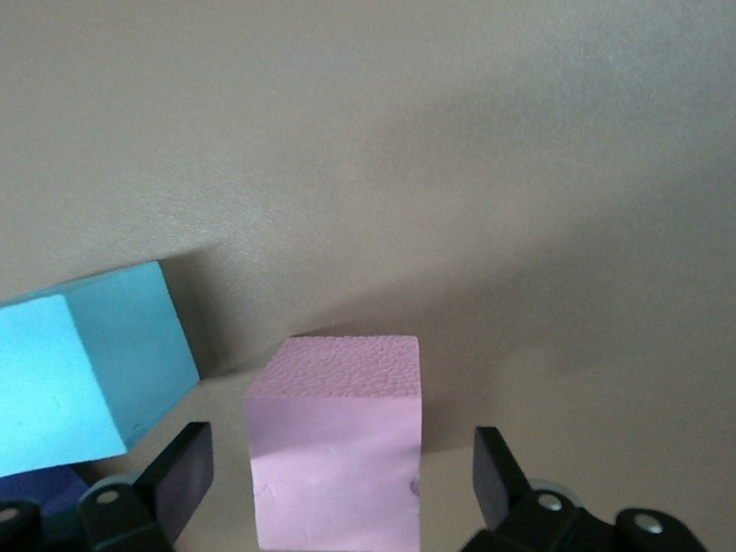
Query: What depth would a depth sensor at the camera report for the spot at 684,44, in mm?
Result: Somewhere near 167 mm.
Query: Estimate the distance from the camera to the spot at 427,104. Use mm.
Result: 179 mm from the camera.
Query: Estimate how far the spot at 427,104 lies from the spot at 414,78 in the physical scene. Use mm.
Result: About 11 mm apart.
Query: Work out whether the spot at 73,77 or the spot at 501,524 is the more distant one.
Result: It would be the spot at 73,77.
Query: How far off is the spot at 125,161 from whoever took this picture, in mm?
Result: About 194 mm.
